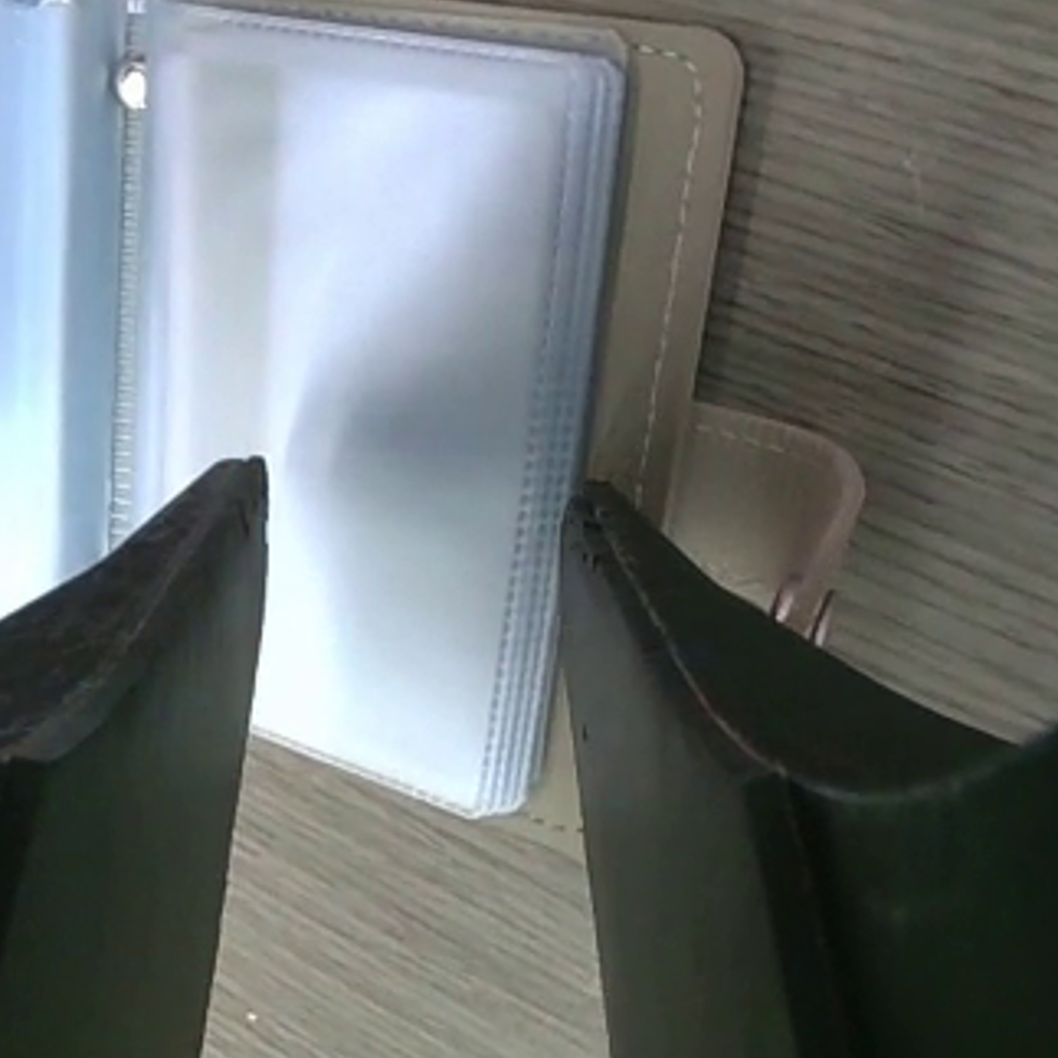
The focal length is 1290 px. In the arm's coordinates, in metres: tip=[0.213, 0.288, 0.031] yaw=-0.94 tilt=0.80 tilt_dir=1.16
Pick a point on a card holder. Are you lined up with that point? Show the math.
Card holder: pixel (103, 240)
Spot straight below the gripper: (433, 492)
Error right in the image ≈ -0.048 m
Error up in the image ≈ 0.028 m
Image right, in the arm's axes = (cos(yaw), sin(yaw)) = (cos(-0.94), sin(-0.94)) = (0.590, -0.808)
Image up, in the arm's axes = (-sin(yaw), cos(yaw)) = (0.808, 0.590)
Move = error right × image right + error up × image up = -0.048 × (0.590, -0.808) + 0.028 × (0.808, 0.590) = (-0.006, 0.055) m
New position = tip + move = (0.213, 0.288) + (-0.006, 0.055) = (0.207, 0.343) m
Length of the move = √((-0.006)² + 0.055²) = 0.055 m
Lined up (within 0.02 m)? 0.055 ≥ 0.02, so no
